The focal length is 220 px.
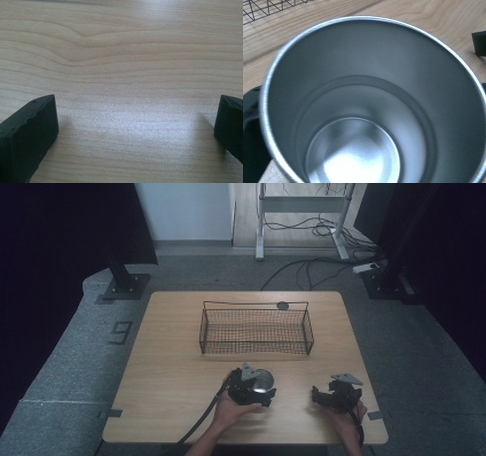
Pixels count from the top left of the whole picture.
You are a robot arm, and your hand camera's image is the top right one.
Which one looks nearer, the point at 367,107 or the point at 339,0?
the point at 367,107

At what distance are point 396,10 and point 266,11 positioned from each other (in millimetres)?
134

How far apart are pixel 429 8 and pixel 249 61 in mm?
200

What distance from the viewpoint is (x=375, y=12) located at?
0.23 meters

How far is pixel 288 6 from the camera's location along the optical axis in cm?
21.5

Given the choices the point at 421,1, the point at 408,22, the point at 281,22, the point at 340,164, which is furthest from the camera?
the point at 421,1

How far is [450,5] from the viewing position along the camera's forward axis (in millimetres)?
266

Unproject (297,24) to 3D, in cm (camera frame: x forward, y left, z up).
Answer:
(20.4, 6.3, 6.2)

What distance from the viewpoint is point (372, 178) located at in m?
0.11

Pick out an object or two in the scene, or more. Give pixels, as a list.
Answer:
- steel cup (375,121)

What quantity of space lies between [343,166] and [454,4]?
249mm

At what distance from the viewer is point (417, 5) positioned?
0.25 m

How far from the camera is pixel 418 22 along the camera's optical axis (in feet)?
0.77

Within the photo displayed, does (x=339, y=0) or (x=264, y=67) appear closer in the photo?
(x=264, y=67)

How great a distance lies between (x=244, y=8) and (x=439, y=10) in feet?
0.68

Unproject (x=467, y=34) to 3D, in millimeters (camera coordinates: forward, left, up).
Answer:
(240, -115, 63)

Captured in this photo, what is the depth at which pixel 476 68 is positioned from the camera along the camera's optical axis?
0.21 meters

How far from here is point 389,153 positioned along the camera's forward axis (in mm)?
114
